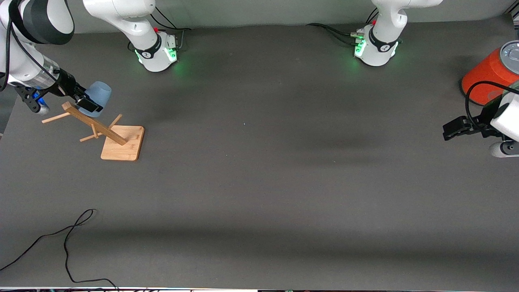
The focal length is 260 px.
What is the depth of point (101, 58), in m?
1.312
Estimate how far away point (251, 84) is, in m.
1.213
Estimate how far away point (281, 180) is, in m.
1.061
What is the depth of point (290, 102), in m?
1.183
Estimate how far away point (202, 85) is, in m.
1.230
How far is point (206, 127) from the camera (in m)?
1.156
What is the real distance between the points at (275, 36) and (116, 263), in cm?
119.4
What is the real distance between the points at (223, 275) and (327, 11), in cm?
124.5
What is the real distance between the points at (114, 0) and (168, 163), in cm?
61.9
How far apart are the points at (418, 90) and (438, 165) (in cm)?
34.7
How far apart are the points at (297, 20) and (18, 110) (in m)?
1.397
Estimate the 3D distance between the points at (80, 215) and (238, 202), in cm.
62.8
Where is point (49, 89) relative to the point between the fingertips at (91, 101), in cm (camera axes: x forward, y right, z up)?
-16.5, -1.0, 0.3
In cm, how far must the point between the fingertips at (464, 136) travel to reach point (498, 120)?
21.3
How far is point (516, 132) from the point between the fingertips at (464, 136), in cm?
21.3
